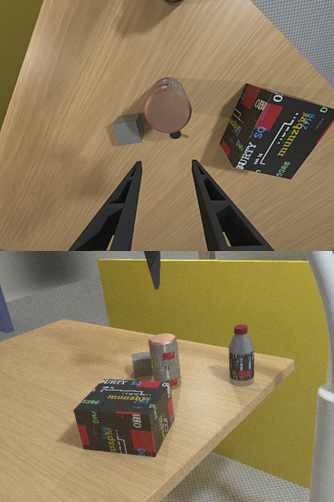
Query: delta depth the key at column 178, row 135 vs the can at column 167, row 107?
[A] 22.3 cm
[B] 15.1 cm
Result: [B] 15.1 cm
Query: What's the straight distance from the cube at column 128, row 128 over to the can at column 167, row 107?
[A] 5.8 cm
[B] 12.6 cm
Result: [B] 12.6 cm
Query: Find the distance between the cube at column 128, row 128 and the camera.
[A] 14.9 cm
[B] 30.8 cm
[C] 7.2 cm
Result: [B] 30.8 cm
Query: I'd like the distance from the camera to the box at column 273, row 131.
[A] 17.3 cm
[B] 11.3 cm
[C] 26.4 cm
[D] 7.4 cm
Result: [C] 26.4 cm
Query: Between the surface at column 275, row 99 and the surface at column 42, row 109, what's closest to the camera?
[A] the surface at column 42, row 109
[B] the surface at column 275, row 99
Result: [B] the surface at column 275, row 99
Query: camera to the surface at column 333, row 34 distance pls
[A] 18.8 cm
[B] 39.8 cm
[C] 84.6 cm
[D] 179.8 cm
Result: [C] 84.6 cm
Query: Which is closer: the surface at column 259, row 132, the surface at column 14, row 135?
[A] the surface at column 14, row 135
[B] the surface at column 259, row 132
Result: [B] the surface at column 259, row 132
